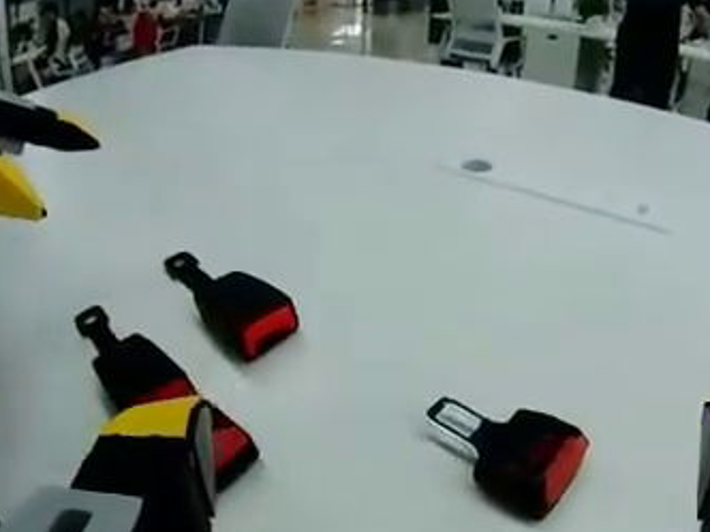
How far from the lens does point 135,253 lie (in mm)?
427

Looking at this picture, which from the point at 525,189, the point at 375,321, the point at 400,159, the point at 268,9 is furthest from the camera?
the point at 268,9

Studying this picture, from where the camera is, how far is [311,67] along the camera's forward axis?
1188 millimetres

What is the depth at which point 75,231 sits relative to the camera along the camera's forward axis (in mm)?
470

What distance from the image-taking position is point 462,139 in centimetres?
64.2

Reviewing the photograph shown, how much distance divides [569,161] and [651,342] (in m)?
0.36

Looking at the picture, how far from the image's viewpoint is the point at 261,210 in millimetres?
487

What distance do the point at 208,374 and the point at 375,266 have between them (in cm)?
17.2

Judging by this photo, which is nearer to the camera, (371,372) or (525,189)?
(371,372)

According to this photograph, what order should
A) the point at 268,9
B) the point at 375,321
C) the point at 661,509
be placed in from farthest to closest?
the point at 268,9 → the point at 375,321 → the point at 661,509

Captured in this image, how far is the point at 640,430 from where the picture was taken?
0.728 feet

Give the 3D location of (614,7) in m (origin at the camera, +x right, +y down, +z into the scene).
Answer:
(2.154, -2.192, 2.904)

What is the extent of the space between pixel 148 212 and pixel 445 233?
34.3cm

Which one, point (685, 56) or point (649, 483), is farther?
point (685, 56)

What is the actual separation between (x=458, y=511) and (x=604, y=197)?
41.5cm

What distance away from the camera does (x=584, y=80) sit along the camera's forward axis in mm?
3058

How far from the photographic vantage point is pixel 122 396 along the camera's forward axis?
23.9cm

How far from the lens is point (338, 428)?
25.7cm

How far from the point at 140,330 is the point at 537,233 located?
373mm

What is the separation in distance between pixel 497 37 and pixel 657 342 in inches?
138.29

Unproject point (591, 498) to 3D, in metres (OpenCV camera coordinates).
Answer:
(0.118, 0.131, 0.195)

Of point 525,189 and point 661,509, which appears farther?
point 525,189

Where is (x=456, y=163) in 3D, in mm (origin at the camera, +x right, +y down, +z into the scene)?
(132, -135, 570)
